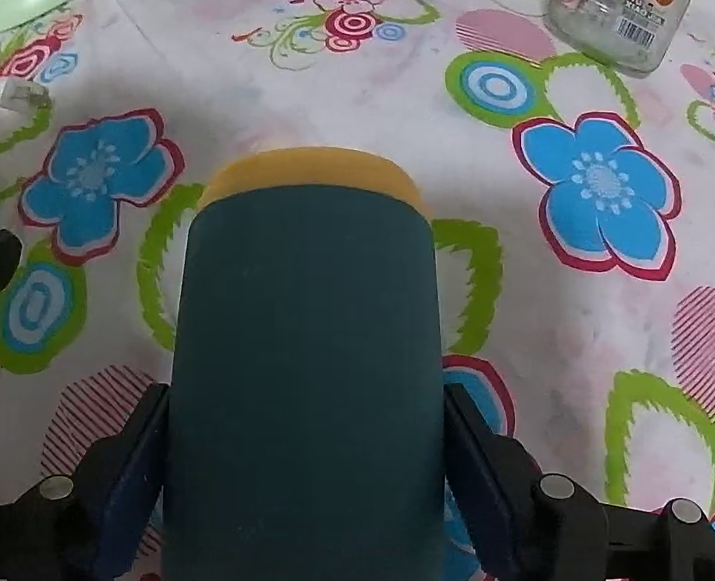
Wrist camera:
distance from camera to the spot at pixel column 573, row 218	17.2 centimetres
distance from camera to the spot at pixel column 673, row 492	12.7 centimetres
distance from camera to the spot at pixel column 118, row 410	13.5 centimetres
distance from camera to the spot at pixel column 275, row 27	22.1 centimetres
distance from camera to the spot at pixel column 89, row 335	14.5 centimetres
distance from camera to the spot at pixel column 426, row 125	19.0 centimetres
